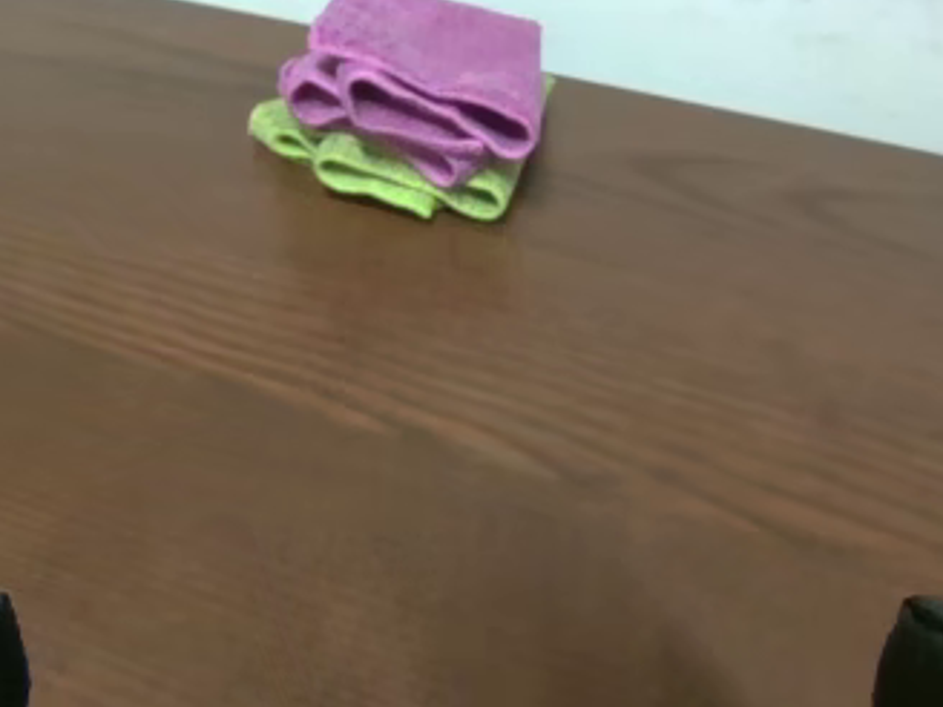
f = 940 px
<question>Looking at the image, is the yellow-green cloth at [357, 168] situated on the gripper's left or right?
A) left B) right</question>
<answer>A</answer>
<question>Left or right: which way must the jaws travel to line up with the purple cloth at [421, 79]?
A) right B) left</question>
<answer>B</answer>
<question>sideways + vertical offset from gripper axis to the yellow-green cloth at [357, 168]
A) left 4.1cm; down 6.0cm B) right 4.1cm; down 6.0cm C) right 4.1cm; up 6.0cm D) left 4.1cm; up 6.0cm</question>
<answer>A</answer>
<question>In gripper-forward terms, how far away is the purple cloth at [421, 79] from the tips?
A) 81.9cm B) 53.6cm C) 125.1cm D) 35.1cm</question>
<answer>D</answer>
